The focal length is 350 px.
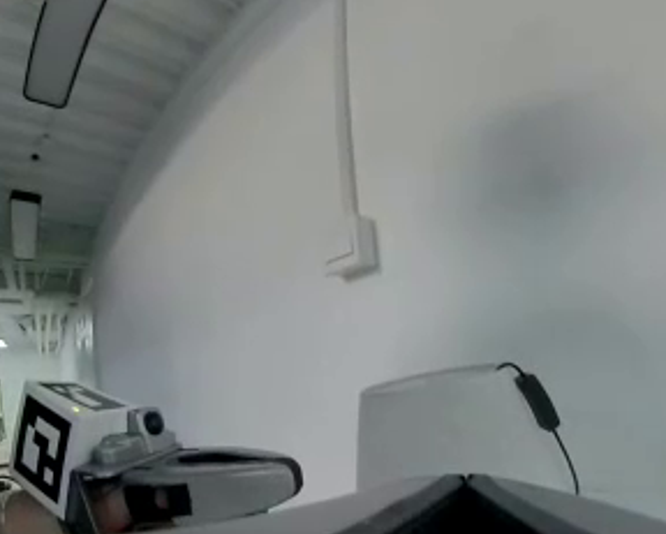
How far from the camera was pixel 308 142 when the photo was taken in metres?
0.79

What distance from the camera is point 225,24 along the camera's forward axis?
1.47 m

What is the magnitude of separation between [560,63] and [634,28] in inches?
4.72

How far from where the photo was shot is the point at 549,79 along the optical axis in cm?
40.6

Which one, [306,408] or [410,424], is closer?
[410,424]

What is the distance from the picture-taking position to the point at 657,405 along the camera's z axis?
253 mm

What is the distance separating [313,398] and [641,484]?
1.897ft

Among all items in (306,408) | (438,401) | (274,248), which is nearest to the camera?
(438,401)

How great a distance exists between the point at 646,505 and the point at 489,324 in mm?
312

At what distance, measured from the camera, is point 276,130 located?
91.0 centimetres

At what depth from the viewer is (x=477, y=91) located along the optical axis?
0.49 m

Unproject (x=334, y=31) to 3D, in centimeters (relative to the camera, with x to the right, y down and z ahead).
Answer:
(-3.4, -56.7, 81.3)

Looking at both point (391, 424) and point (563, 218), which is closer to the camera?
point (391, 424)

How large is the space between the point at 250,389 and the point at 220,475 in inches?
27.34

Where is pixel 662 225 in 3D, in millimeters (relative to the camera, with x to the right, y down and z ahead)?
(359, -61, 277)

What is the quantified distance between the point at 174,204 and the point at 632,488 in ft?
5.21

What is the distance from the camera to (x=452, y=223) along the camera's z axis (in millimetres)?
495

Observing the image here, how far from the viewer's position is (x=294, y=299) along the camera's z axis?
753 mm

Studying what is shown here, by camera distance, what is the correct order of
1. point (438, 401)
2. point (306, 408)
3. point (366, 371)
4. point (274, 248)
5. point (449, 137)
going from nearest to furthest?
point (438, 401), point (449, 137), point (366, 371), point (306, 408), point (274, 248)

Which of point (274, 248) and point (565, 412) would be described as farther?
point (274, 248)

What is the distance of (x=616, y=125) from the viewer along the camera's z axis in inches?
13.00

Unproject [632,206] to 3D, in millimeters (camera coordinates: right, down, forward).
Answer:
(337, -83, 307)

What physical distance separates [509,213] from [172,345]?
1.25 metres
